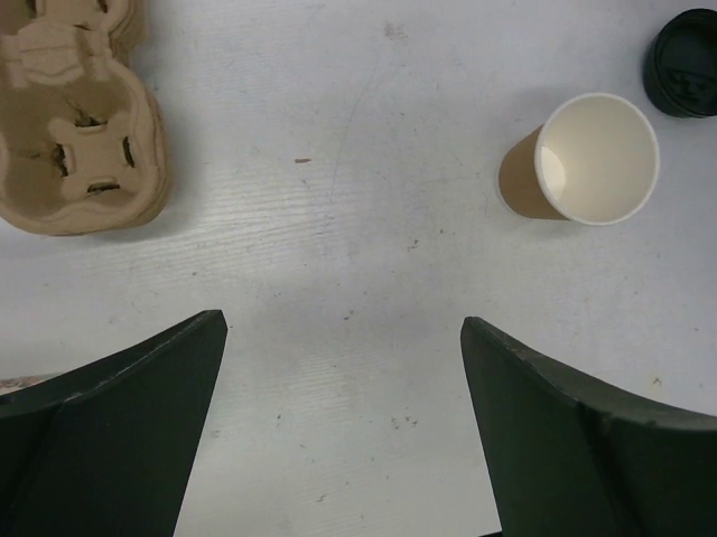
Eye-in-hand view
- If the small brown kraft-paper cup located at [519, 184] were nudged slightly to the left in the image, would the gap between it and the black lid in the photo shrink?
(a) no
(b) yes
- a
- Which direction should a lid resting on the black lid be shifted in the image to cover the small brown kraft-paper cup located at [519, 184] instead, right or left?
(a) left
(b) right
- a
